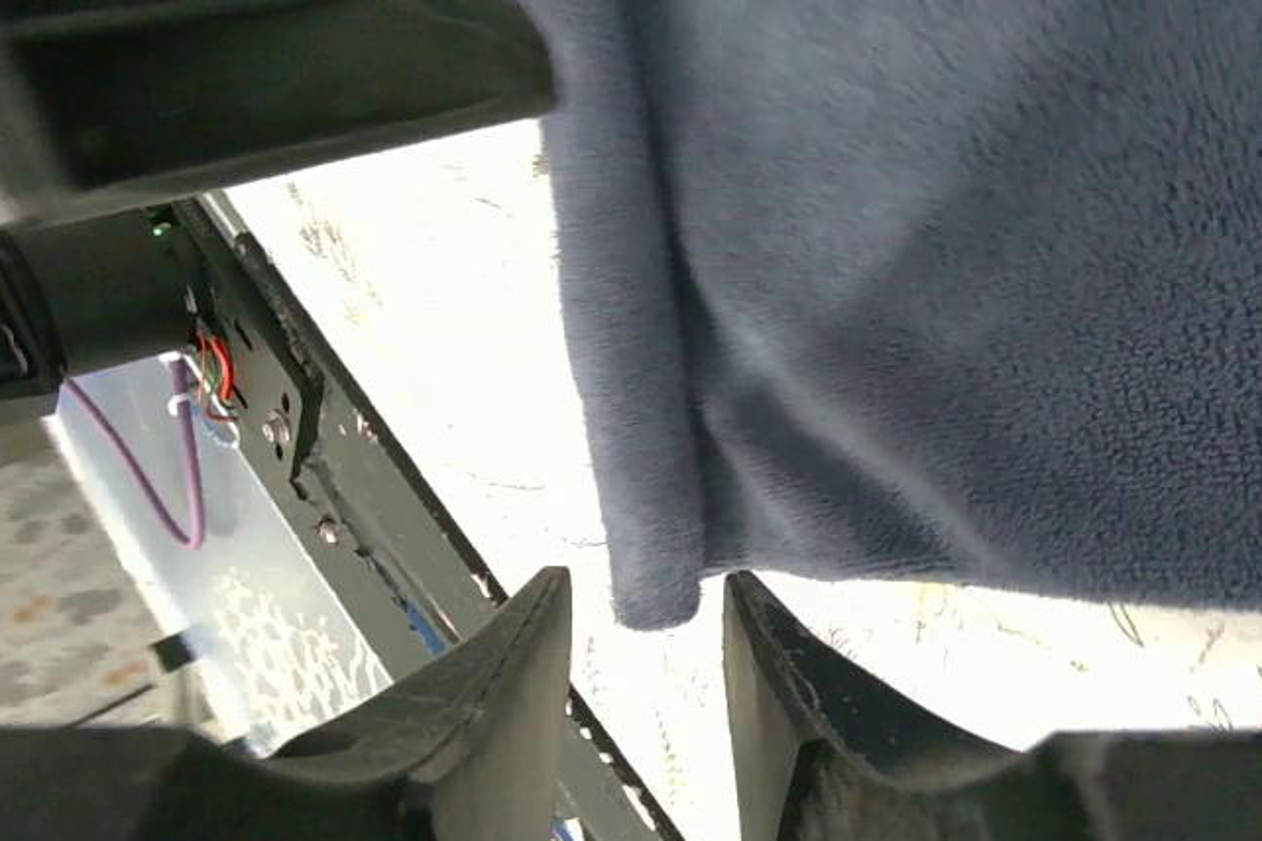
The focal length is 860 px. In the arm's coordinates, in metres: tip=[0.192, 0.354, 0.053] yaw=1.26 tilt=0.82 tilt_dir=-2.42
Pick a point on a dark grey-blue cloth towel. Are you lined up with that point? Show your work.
Dark grey-blue cloth towel: at (1021, 256)
Where the gripper would land, going straight down: (776, 500)
Gap right in the image: about 0.040 m
Gap up in the image: about 0.057 m
Image right, in the arm's axes = (cos(yaw), sin(yaw)) = (cos(1.26), sin(1.26)) = (0.306, 0.952)
Image up, in the arm's axes = (-sin(yaw), cos(yaw)) = (-0.952, 0.306)
Move = gap right * image right + gap up * image up = 0.040 * (0.306, 0.952) + 0.057 * (-0.952, 0.306) = (-0.042, 0.056) m
Target = tip + move = (0.192, 0.354) + (-0.042, 0.056) = (0.150, 0.410) m
Distance to move = sqrt((-0.042)^2 + 0.056^2) = 0.070 m
Lined up (within 0.02 m)? 0.070 >= 0.02, so no
